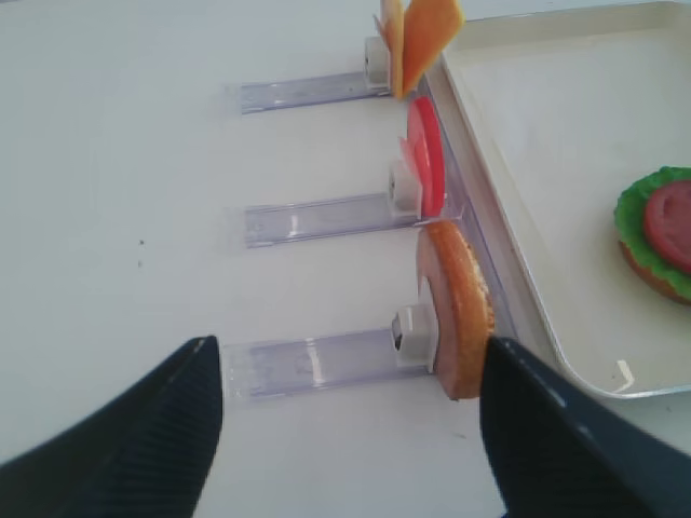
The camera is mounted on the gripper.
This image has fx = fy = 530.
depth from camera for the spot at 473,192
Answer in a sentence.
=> The camera is 40.1 centimetres from the spot at 473,192.
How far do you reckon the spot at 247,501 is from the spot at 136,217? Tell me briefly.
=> Estimated: 22.4 centimetres.
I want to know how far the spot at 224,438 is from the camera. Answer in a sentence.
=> The depth is 30.5 centimetres.
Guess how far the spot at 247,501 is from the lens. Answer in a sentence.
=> I'd say 28.6 centimetres.
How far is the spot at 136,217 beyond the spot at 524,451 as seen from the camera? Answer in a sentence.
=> My estimate is 30.9 centimetres.
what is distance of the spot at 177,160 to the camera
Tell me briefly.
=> Approximately 43.9 centimetres.
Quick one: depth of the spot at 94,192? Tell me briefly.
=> Estimated at 42.1 centimetres.
